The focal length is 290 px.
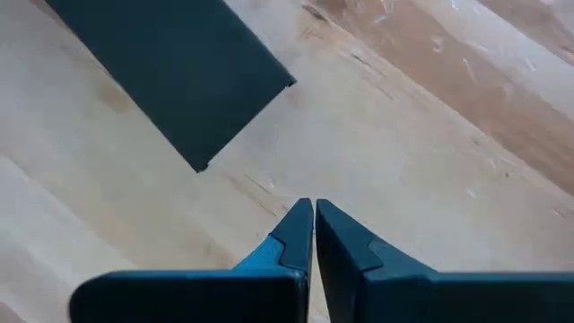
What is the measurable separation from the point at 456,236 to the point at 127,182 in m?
0.183

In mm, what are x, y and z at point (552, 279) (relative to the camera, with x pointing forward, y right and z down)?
(35, 32, 14)

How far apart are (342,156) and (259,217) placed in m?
0.056

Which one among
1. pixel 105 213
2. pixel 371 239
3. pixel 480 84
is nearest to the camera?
pixel 371 239

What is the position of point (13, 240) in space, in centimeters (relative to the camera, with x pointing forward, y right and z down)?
(18.8, -17.9, 5.1)

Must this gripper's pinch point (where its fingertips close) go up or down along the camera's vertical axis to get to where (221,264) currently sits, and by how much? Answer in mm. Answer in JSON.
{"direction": "down", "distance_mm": 40}

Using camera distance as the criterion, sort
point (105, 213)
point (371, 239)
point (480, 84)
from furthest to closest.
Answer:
point (105, 213) → point (480, 84) → point (371, 239)

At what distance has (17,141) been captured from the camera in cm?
18.0

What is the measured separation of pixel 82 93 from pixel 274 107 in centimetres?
11.6

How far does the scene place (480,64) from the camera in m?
0.135

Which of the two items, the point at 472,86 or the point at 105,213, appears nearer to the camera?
the point at 472,86

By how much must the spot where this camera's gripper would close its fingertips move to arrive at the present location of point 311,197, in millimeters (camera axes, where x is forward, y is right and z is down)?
(46, 3, 0)

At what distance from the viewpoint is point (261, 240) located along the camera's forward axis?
0.162 m

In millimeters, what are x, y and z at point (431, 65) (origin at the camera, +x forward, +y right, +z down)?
(139, 70, -47)

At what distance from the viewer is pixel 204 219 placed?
0.166 m

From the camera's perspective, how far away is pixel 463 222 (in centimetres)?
14.4

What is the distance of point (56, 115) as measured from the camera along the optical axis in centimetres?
17.4

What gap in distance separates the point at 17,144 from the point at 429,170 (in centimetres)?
24.3

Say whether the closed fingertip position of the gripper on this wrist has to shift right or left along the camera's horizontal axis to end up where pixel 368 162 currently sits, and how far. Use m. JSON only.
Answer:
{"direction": "right", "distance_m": 0.031}

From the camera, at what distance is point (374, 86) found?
0.472 ft

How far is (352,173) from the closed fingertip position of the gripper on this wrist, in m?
0.049

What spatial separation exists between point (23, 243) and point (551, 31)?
31.6 centimetres

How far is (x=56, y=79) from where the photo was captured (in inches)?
6.75

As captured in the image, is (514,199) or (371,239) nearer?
(371,239)

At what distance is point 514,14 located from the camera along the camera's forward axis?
13.1 cm

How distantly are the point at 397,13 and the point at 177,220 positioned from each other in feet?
0.526
